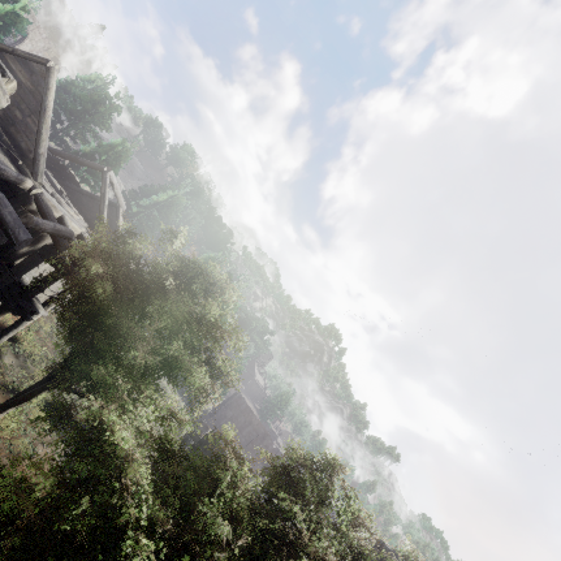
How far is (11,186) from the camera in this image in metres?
15.2

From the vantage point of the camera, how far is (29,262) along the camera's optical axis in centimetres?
1487

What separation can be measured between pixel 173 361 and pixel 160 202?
34.4 metres

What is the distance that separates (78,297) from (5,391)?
225 inches

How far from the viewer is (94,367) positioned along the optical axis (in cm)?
1150

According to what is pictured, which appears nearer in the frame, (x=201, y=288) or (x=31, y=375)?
(x=201, y=288)

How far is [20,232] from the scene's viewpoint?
12894mm

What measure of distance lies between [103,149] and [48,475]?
33.2 m

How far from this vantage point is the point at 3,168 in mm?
13690

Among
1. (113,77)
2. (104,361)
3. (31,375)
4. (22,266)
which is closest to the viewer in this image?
(104,361)

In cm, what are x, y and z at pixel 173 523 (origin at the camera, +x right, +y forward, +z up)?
(-197, 798, -430)

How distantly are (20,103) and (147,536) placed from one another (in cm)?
1633

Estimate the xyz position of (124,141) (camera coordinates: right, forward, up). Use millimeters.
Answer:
(-13954, 35687, 12394)

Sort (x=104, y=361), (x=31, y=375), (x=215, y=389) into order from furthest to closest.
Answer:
(x=31, y=375)
(x=215, y=389)
(x=104, y=361)

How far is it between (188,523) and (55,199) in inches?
602

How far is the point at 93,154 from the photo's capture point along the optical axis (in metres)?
33.8

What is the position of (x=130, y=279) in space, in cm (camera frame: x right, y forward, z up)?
(-550, 1516, 15)

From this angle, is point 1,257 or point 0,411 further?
point 1,257

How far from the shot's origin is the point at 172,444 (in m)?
9.03

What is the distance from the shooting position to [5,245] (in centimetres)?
1679

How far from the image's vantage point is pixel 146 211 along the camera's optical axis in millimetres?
45295

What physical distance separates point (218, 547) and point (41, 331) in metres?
19.3

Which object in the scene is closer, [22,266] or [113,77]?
[22,266]
